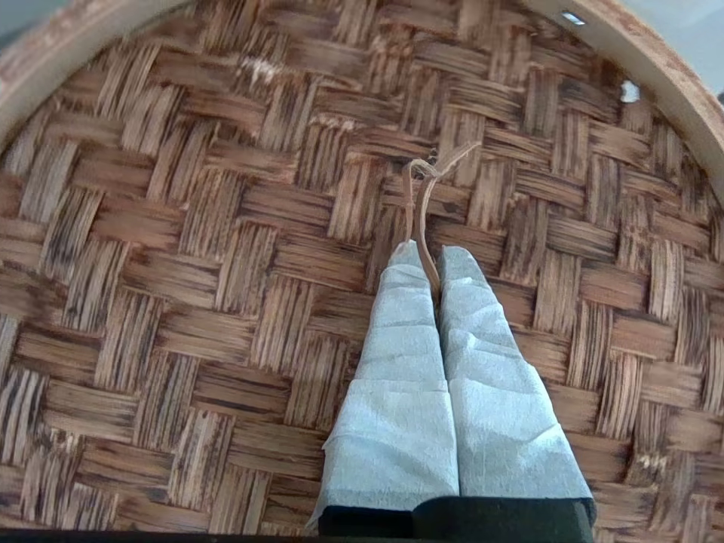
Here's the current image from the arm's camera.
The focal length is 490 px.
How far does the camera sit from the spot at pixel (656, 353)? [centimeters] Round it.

17 centimeters.

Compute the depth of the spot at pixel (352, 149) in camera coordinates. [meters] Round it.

0.17 meters.

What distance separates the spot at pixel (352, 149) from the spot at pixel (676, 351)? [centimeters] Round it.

13 centimeters.

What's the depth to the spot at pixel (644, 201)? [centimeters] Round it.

17 centimeters.

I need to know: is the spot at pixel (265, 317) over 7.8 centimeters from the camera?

Yes.

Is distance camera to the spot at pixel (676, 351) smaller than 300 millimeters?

Yes.

